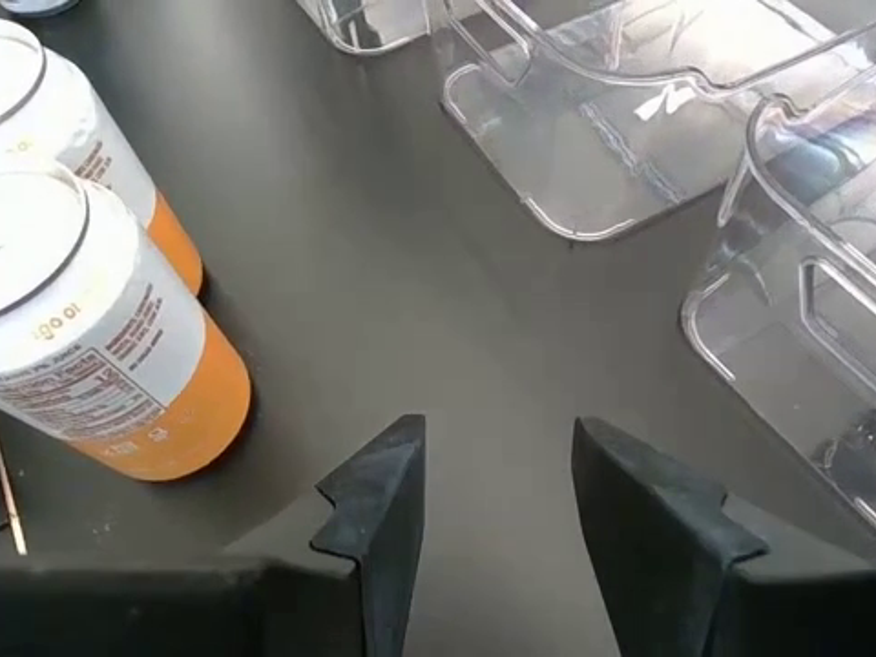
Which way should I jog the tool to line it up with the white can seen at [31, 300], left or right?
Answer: Left
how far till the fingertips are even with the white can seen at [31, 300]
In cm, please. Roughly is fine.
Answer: 4 cm
